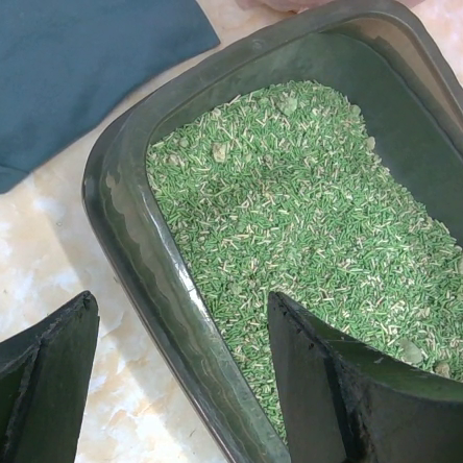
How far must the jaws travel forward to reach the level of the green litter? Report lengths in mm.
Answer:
149
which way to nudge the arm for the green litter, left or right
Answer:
right
